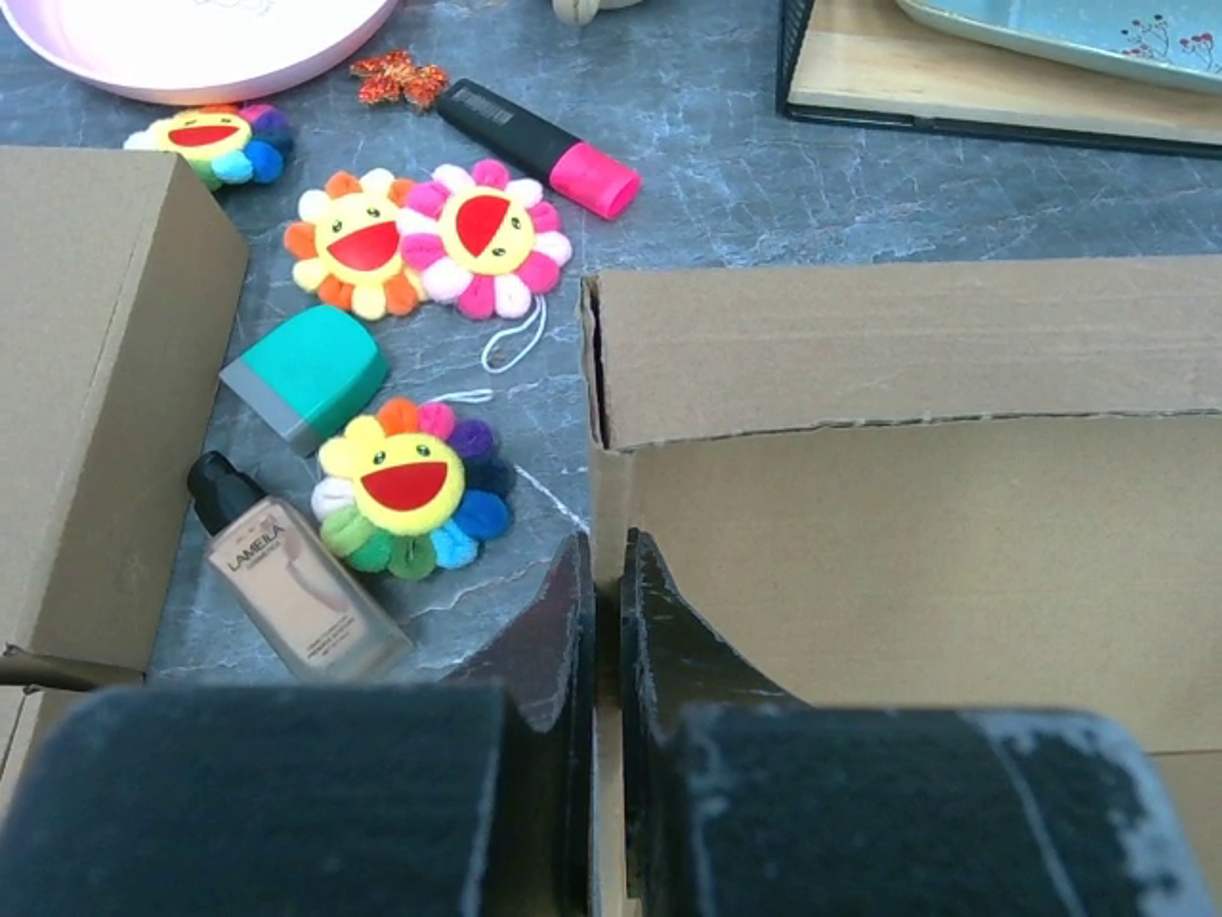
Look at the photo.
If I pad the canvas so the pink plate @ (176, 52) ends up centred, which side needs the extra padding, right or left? Left.
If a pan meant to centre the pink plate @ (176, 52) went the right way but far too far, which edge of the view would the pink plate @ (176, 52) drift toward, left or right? Right.
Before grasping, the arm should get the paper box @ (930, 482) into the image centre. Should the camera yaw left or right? Right.
